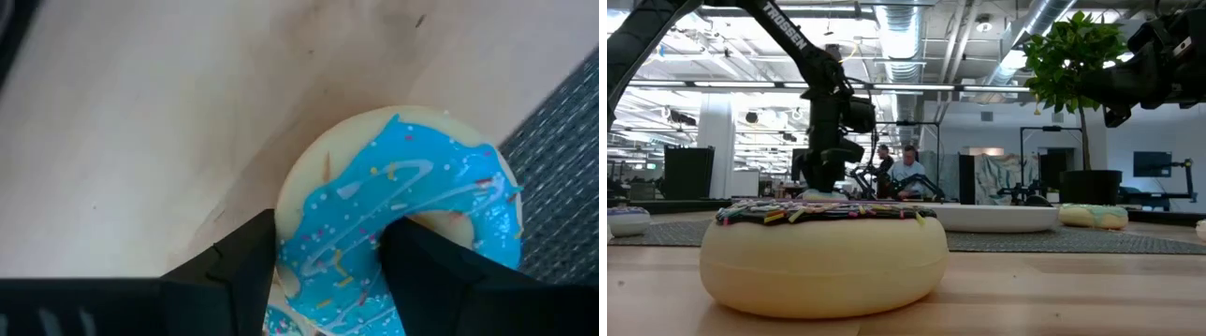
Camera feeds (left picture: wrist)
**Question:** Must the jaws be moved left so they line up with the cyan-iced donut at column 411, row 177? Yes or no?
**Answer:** no

